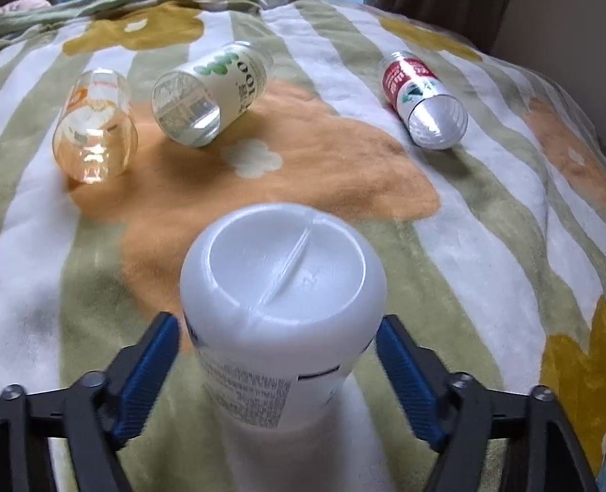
### How far is the spot at x=284, y=301 from where the picture was taken in centimeters? A rough figure will do.
Roughly 7 cm

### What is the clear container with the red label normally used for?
Holding a drink

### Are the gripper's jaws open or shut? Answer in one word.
Open

### The red label at x=409, y=76 is how far from the camera in centimeters? A rough figure will do.
Roughly 26 cm

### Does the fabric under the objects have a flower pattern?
Yes, the fabric has large flowers on it.

